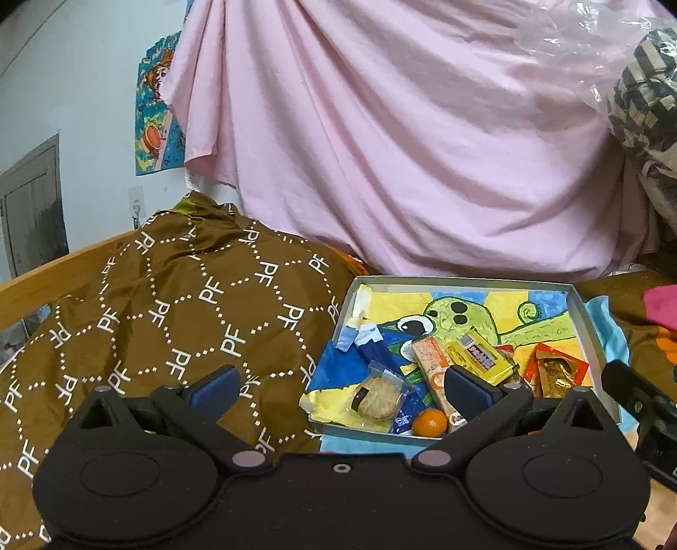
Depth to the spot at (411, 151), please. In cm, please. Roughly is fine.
50 cm.

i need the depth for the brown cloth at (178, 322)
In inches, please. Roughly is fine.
14 in.

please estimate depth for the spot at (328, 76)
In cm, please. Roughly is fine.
48 cm.

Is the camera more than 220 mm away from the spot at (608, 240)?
Yes.

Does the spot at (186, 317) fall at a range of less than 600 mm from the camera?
Yes.

